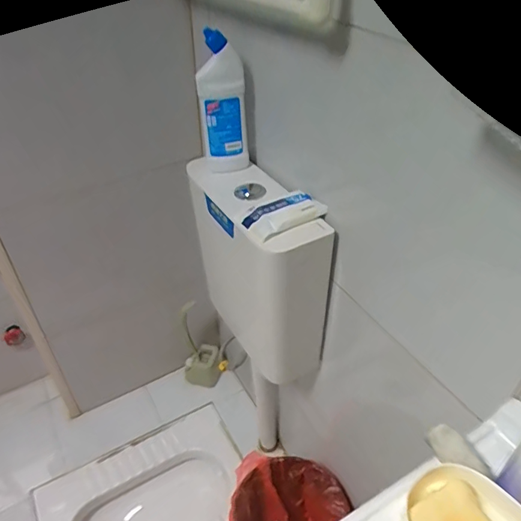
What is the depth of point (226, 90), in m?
0.792
